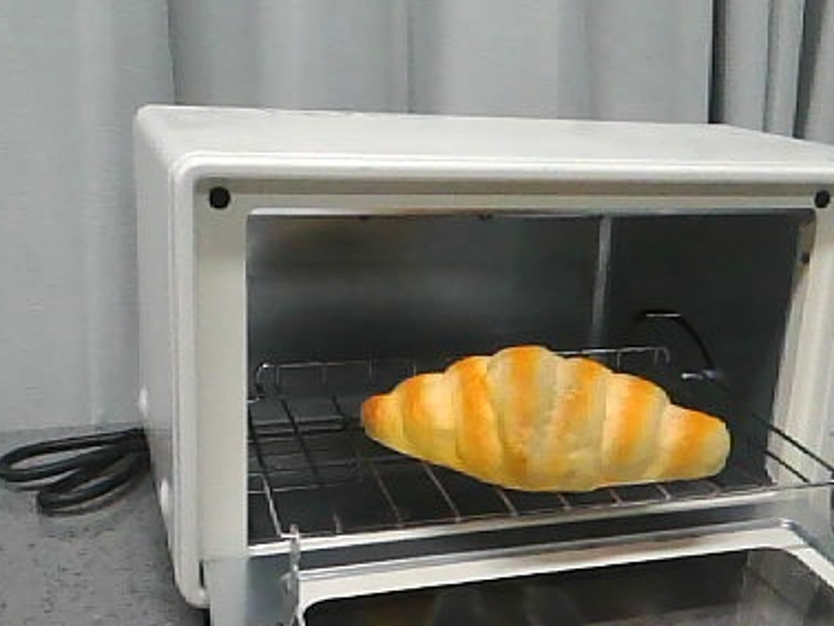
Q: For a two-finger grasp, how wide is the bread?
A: about 2.2 inches
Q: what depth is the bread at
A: about 17.2 inches
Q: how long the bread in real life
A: about 5.6 inches
